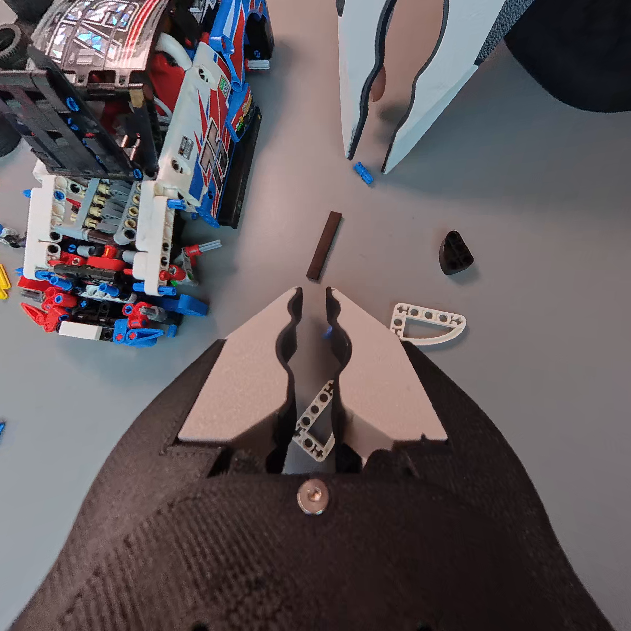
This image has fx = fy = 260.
Looking at this photo, what's the depth of pixel (369, 284) (cm)? Digits only. Answer: 16.5
Looking at this photo, what's the depth of pixel (12, 200) (cm)? Digits only. Answer: 21.5
Looking at this photo, what's the depth of pixel (398, 370) (cm)? Digits only. Answer: 8.3
Looking at this photo, what's the depth of pixel (623, 367) (cm)? Digits only. Answer: 13.8
Looking at this photo, what's the depth of pixel (155, 422) (cm)? Digits only. Answer: 6.7
